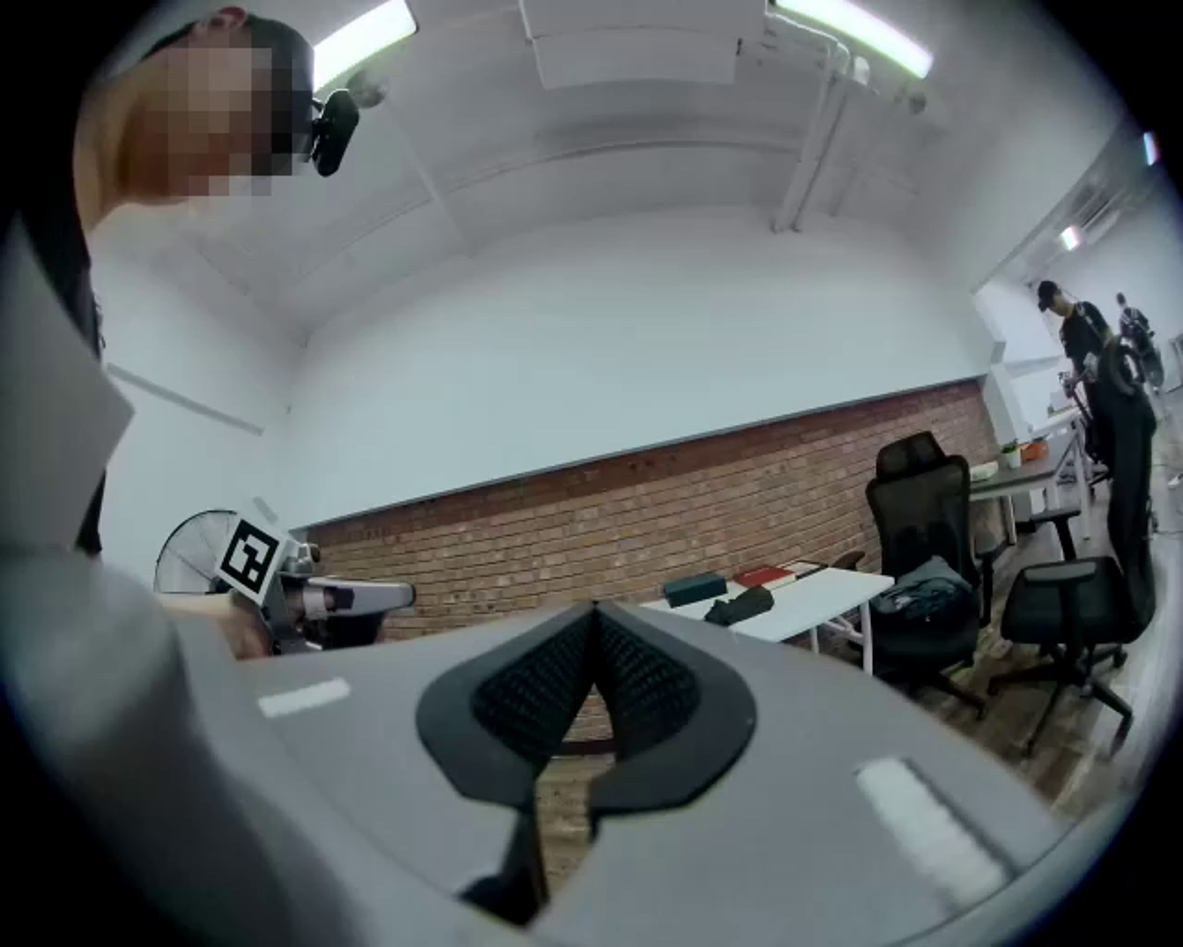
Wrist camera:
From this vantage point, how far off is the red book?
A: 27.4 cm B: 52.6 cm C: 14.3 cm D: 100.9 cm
D
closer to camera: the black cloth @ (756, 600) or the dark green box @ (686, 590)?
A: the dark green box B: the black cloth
B
